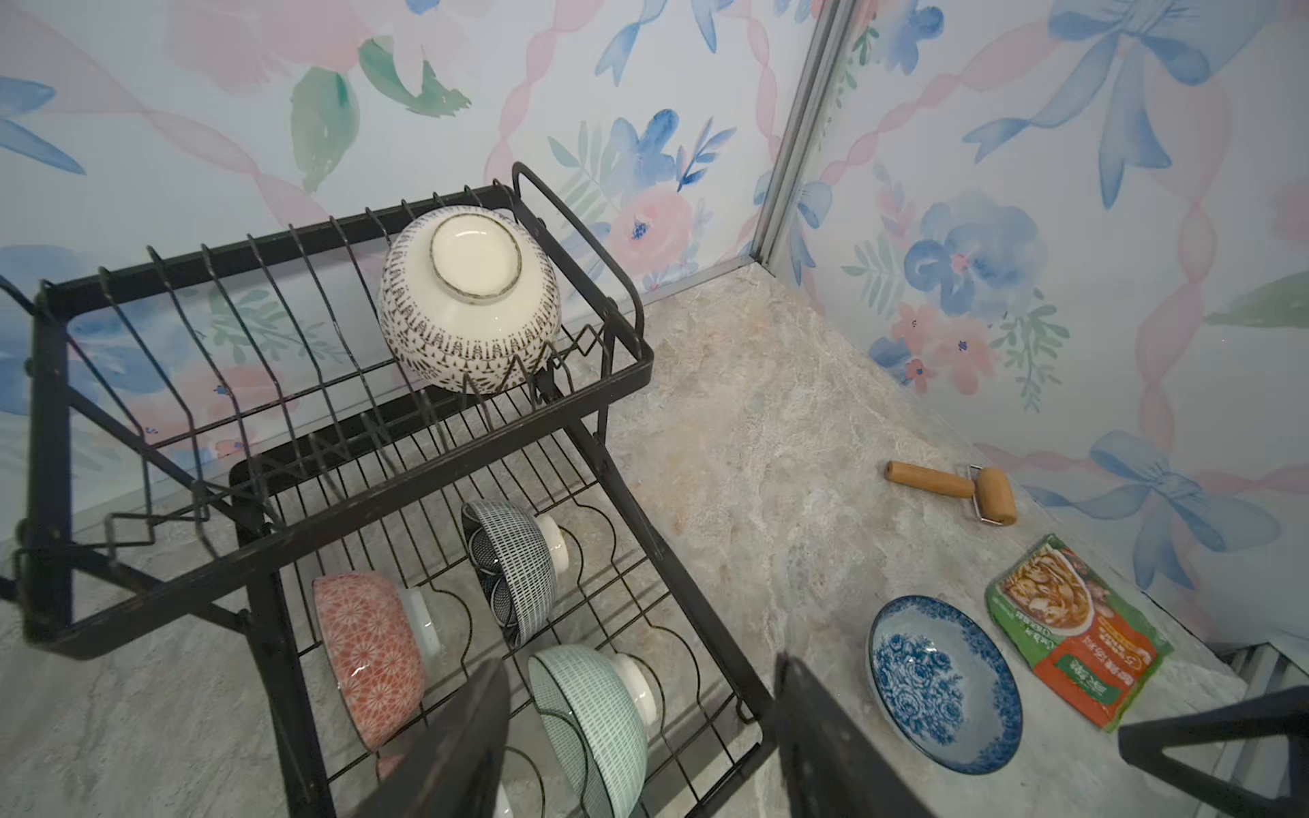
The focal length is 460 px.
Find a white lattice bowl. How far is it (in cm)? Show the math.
Location: (470, 291)
Endpoints: (379, 291), (559, 308)
Size in the image = √((559 - 379)² + (308 - 291)²) = 181 px
Physical size ≈ 10.3 cm
Distance = focal length × physical size / size in the image = 460 × 10.3 / 181 = 26.2 cm
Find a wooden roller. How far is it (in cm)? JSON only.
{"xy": [988, 492], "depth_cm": 51.1}
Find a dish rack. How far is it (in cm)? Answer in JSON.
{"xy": [361, 495], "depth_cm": 19.6}
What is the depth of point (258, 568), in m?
0.18
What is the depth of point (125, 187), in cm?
32.3
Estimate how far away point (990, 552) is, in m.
0.49
